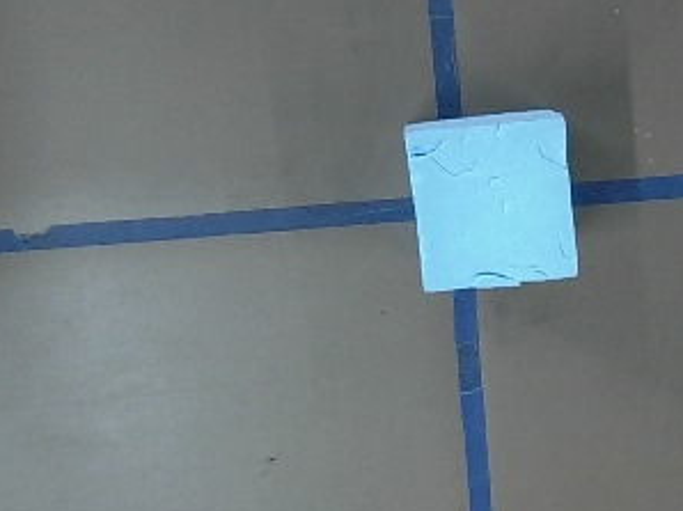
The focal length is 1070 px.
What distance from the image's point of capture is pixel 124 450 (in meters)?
0.493

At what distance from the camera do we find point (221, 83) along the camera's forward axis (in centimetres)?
45.6

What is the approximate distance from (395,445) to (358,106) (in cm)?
15.2

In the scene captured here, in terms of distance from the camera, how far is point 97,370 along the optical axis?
1.596 feet

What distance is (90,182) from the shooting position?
46.9cm

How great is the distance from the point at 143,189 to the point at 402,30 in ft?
0.420

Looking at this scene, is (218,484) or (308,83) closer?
(308,83)

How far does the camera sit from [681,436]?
1.532ft

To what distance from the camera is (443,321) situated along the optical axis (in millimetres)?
467

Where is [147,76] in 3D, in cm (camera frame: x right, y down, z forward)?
(-7.9, -7.3, 45.8)

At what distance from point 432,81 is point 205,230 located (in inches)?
4.56

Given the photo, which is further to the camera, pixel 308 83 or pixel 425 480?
pixel 425 480

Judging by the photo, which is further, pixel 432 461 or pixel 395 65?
pixel 432 461

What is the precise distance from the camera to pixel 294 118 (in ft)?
1.495

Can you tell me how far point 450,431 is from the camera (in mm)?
477

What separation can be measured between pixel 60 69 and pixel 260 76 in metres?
0.082

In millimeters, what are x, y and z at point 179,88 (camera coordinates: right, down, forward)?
(-66, -69, 458)

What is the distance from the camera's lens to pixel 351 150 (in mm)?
456

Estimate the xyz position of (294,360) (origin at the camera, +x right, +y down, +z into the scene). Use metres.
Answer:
(-0.021, 0.047, 0.477)

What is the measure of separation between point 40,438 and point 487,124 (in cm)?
25.3

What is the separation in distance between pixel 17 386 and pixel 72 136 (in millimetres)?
115
